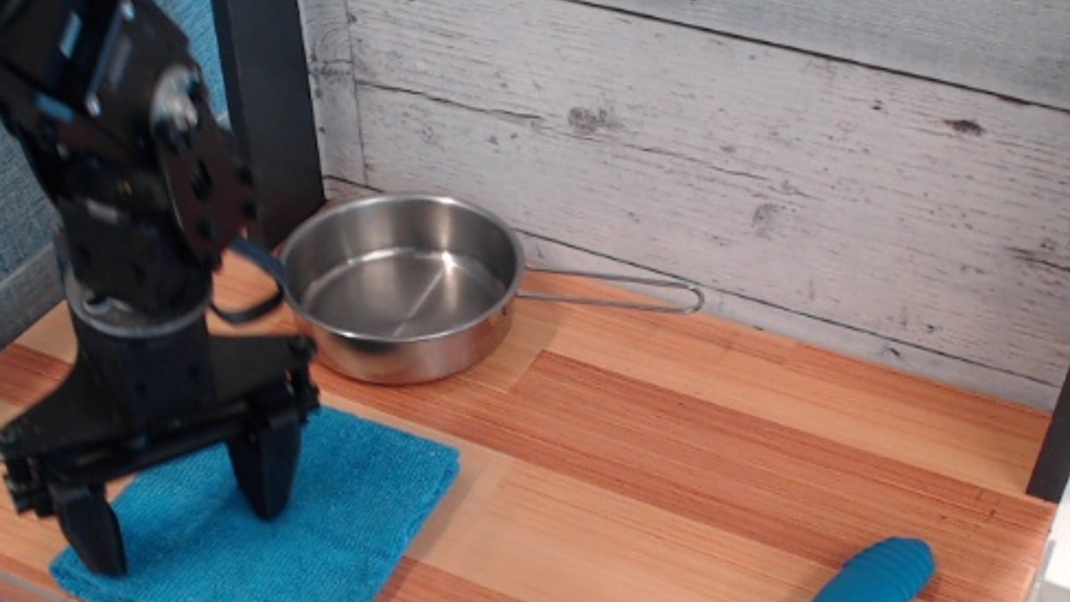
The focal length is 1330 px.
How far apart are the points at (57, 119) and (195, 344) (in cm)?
10.2
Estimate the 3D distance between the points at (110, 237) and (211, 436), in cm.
9.4
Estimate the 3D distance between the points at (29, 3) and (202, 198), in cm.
8.5
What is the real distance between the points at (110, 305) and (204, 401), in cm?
4.9
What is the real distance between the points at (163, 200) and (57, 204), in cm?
3.5
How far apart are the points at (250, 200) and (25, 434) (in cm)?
9.8
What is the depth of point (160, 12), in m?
0.306
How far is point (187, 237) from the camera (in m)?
0.345
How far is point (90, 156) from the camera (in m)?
0.353
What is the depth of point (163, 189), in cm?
32.9
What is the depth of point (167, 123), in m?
0.317
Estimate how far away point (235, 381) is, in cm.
41.4
